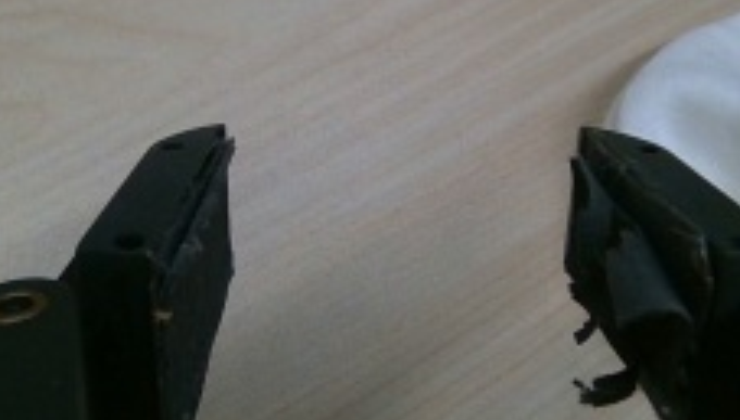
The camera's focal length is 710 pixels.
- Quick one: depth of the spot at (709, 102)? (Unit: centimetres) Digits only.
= 14.9
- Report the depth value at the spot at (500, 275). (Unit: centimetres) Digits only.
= 13.8
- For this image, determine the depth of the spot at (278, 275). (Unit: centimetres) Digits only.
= 12.9
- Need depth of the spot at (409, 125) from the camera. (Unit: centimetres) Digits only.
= 15.0
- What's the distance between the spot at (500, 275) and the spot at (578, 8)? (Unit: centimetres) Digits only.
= 7.9
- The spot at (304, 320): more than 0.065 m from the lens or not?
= Yep
